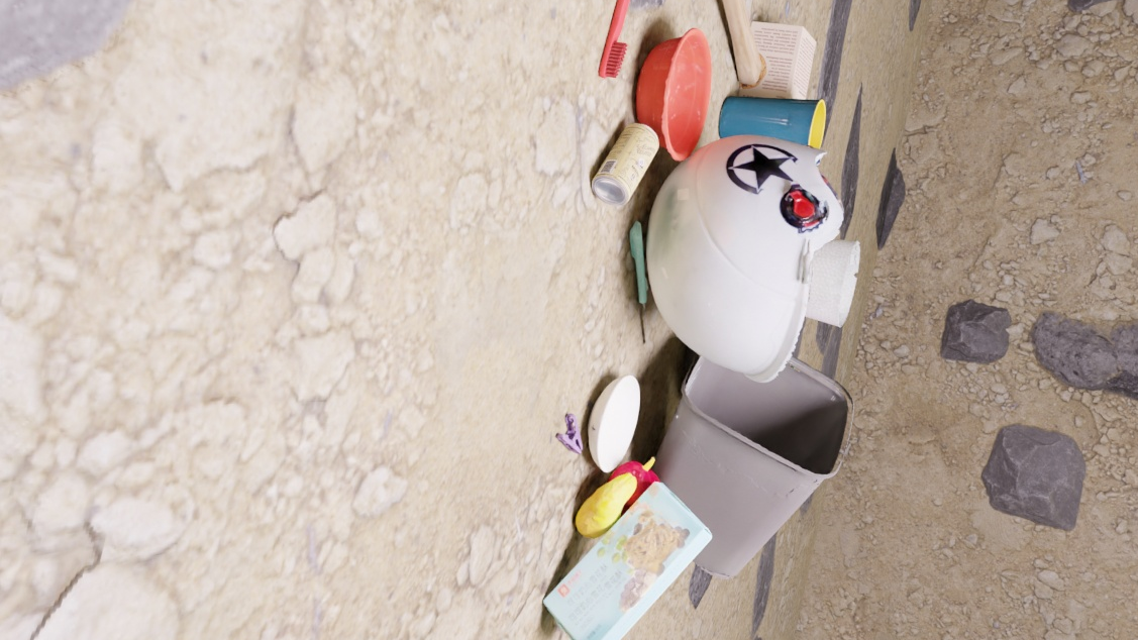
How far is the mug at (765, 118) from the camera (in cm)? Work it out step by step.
Edge pixels: (719, 119), (826, 124)
Physical span ≈ 13.6 cm
Span in pixels = √((826 − 719)² + (124 − 119)²) = 107 px
Focal length ≈ 930 px
Depth = focal length × physical span / span in pixels = 930 × 13.6 / 107 = 118.2 cm
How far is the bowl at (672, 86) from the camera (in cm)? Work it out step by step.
Edge pixels: (699, 29), (673, 160)
Physical span ≈ 13.3 cm
Span in pixels = √((699 − 673)² + (160 − 29)²) = 134 px
Depth = focal length × physical span / span in pixels = 930 × 13.3 / 134 = 92.3 cm
